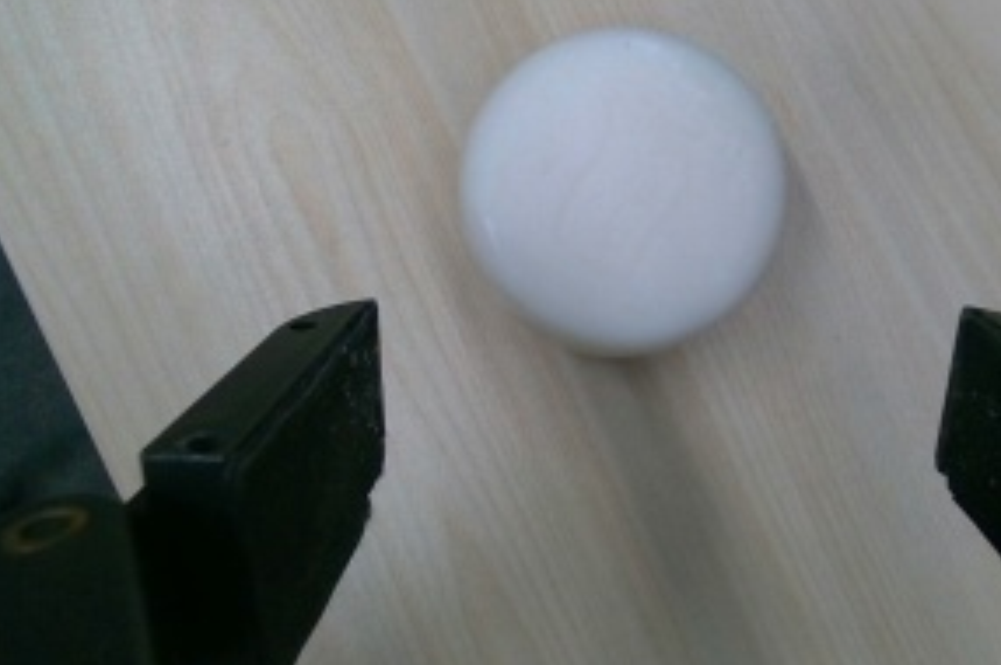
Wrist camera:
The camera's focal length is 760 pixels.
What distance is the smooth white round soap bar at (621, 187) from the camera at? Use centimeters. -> 14.7 centimeters
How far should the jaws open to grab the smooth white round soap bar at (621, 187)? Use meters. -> 0.063 meters
